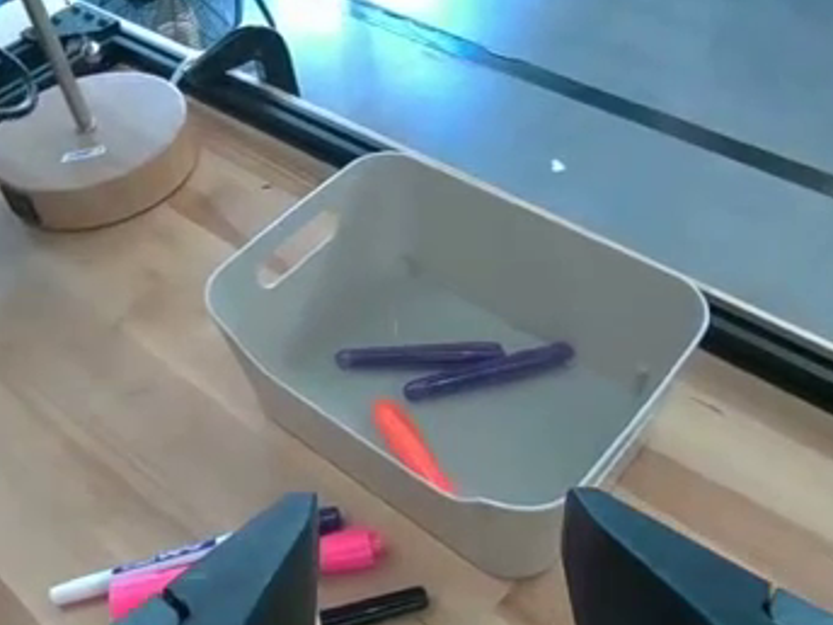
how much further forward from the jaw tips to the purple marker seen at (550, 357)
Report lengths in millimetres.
around 291 millimetres

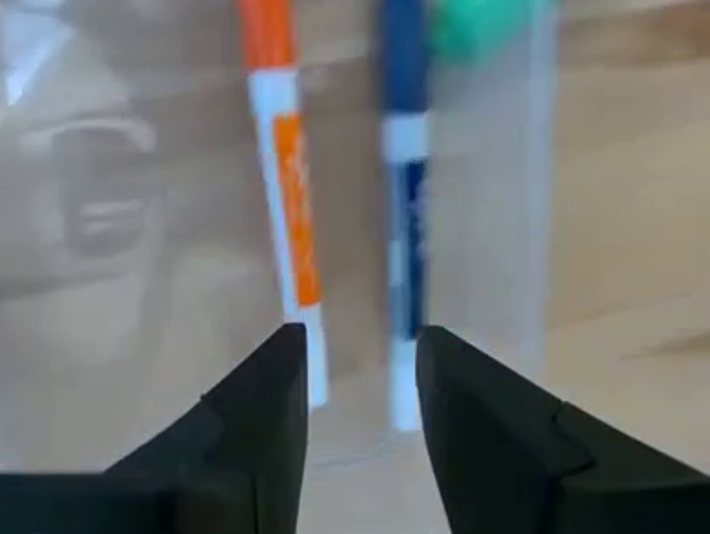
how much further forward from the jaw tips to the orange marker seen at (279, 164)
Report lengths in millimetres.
around 52 millimetres

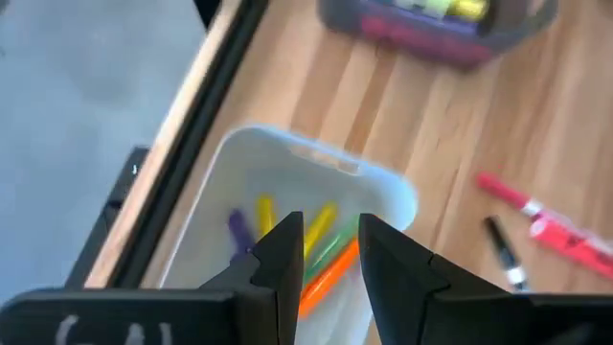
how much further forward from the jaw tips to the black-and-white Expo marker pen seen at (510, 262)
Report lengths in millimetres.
around 131 millimetres

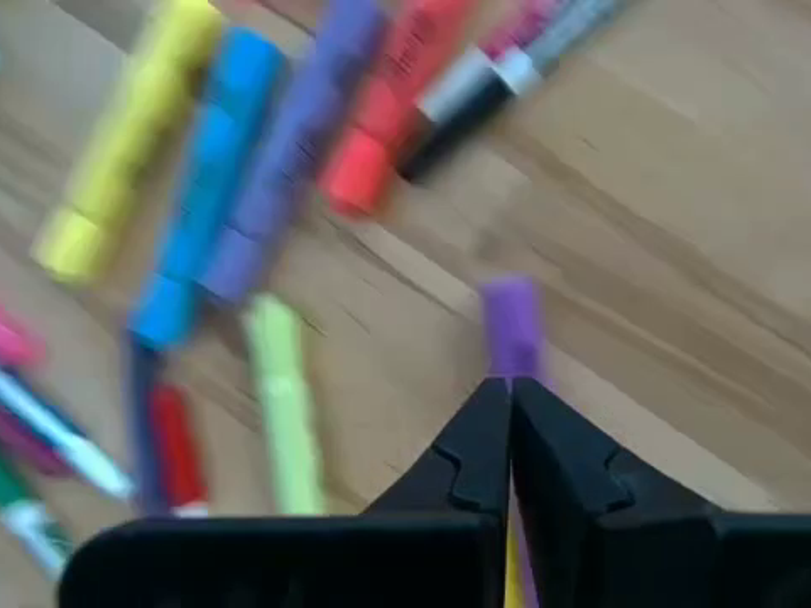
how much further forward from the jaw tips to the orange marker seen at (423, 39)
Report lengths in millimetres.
around 108 millimetres

